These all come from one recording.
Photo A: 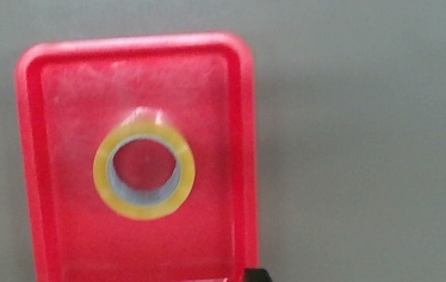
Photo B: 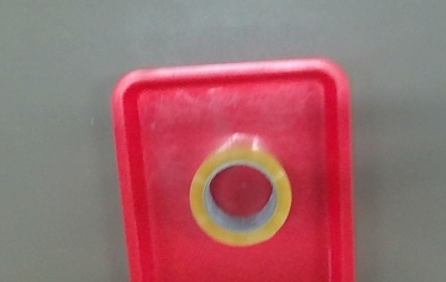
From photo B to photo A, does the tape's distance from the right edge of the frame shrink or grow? grow
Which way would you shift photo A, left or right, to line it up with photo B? right
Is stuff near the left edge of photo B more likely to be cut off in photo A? yes
